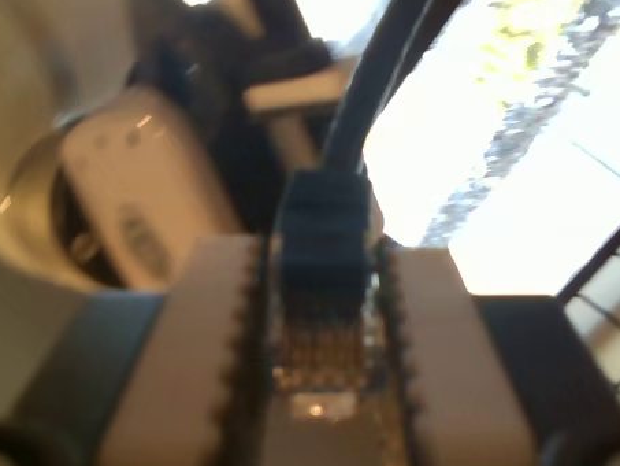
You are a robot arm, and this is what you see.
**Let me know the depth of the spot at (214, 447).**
about 76 millimeters

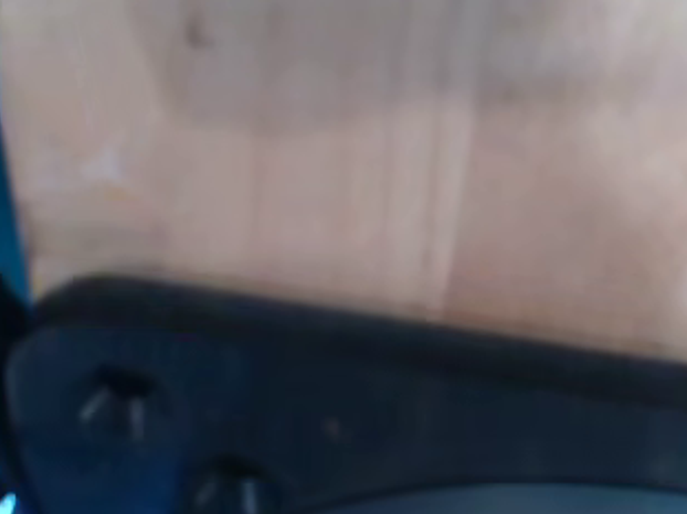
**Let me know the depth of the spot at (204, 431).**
about 143 millimeters

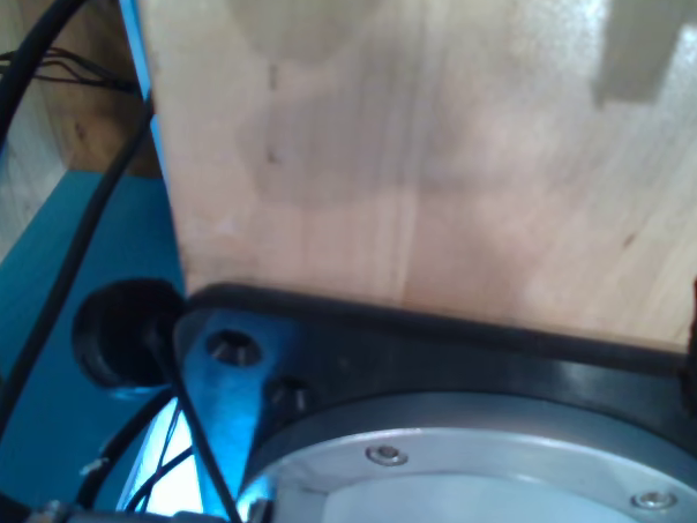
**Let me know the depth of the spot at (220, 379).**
about 149 millimeters

